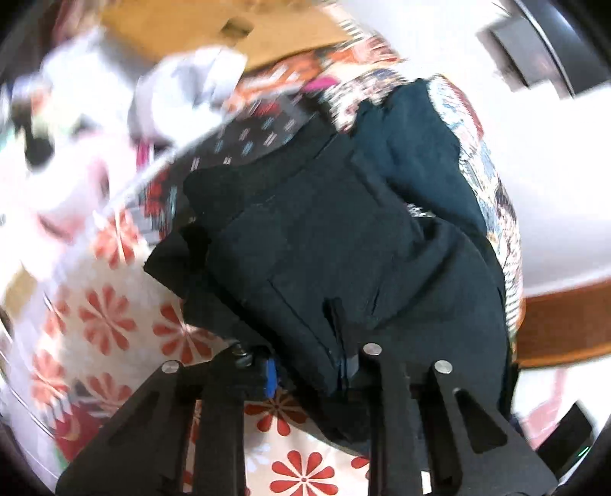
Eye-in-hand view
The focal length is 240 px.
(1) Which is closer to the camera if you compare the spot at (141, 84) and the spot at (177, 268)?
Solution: the spot at (177, 268)
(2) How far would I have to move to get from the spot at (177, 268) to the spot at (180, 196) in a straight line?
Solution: 0.054 m
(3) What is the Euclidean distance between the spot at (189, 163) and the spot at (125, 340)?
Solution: 0.122 m
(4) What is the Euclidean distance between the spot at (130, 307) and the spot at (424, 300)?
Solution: 0.193 m
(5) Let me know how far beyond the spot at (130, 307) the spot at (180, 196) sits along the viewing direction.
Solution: 0.030 m
